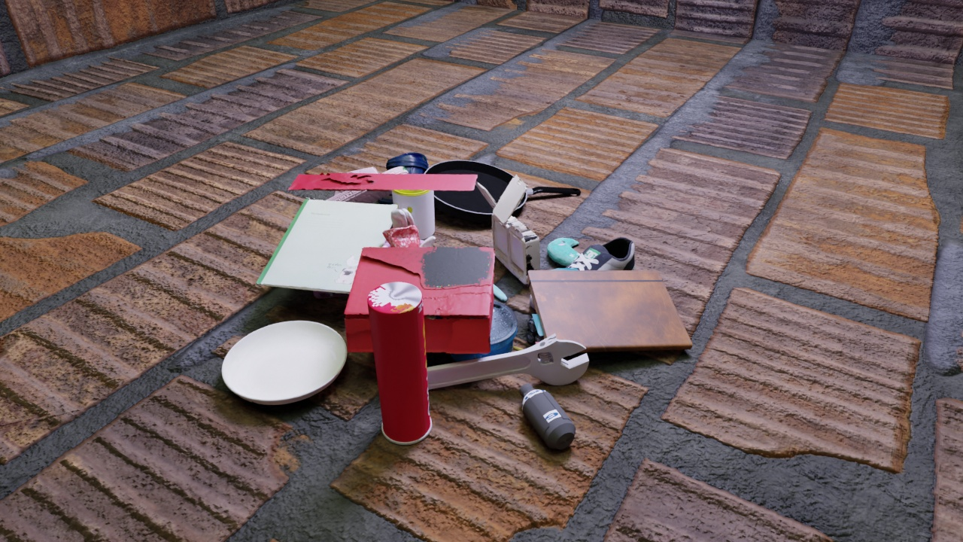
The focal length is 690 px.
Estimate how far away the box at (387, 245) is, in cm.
123.1
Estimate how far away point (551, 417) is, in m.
0.919
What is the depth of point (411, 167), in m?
1.493
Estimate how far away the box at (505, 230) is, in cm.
123.1
